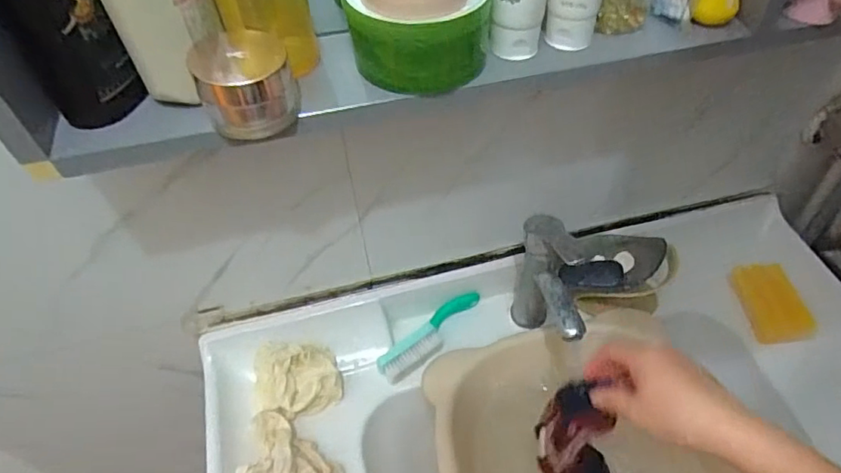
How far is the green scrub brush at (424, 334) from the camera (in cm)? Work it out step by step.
Edge pixels: (382, 374), (480, 294)
Physical size across the line of sight ≈ 16.3 cm
Size in pixels = √((480 − 382)² + (374 − 294)²) = 127 px
Focal length ≈ 550 px
Depth = focal length × physical size / size in pixels = 550 × 16.3 / 127 = 70.6 cm
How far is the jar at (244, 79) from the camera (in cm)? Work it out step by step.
Edge pixels: (195, 85), (298, 85)
Physical size across the line of sight ≈ 6.9 cm
Size in pixels = 298 − 195 = 103 px
Depth = focal length × physical size / size in pixels = 550 × 6.9 / 103 = 36.8 cm
